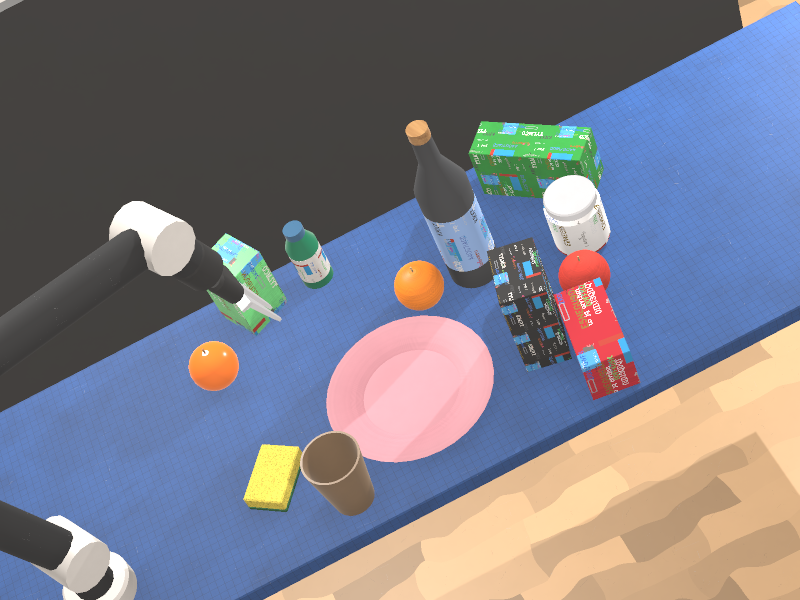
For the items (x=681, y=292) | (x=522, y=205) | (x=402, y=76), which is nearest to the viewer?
(x=681, y=292)

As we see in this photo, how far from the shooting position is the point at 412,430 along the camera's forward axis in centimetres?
229.1

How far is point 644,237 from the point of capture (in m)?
2.376

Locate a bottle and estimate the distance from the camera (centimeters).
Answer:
[307, 255], 244.2 centimeters

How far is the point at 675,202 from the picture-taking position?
2.397 m

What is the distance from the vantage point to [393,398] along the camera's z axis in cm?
233.3

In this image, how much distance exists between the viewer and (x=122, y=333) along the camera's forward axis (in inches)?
113.68

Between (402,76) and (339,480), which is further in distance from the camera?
(402,76)

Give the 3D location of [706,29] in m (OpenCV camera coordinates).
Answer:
(0.526, -0.464, 2.903)

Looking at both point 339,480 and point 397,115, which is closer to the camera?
point 339,480

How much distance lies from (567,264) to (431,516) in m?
0.893

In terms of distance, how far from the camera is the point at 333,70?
104.82 inches

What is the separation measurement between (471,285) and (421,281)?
8.2 cm

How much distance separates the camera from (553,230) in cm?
235.8

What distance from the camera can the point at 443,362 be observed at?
7.691 feet

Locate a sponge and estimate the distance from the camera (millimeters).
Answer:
(274, 478), 2283 millimeters

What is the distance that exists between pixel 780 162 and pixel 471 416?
0.575m

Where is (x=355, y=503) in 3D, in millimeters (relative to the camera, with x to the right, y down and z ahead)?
(-58, 266, 2215)

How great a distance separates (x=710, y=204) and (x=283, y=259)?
32.75 inches
